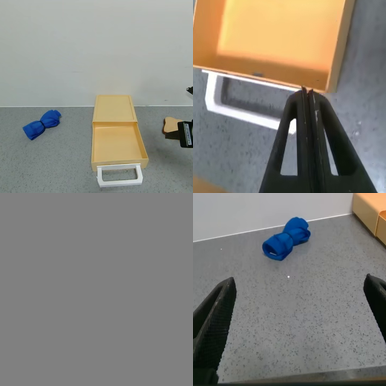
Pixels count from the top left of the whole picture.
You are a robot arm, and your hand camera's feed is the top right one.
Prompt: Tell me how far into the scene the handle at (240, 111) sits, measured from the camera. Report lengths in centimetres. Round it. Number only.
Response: 32

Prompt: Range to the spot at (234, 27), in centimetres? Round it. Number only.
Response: 37

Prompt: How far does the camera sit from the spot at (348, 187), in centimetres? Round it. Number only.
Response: 7

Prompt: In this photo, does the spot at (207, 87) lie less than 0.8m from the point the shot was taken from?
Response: yes

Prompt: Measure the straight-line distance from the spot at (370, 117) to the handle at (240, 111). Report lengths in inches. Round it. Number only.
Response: 7

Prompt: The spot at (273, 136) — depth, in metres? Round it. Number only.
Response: 0.34

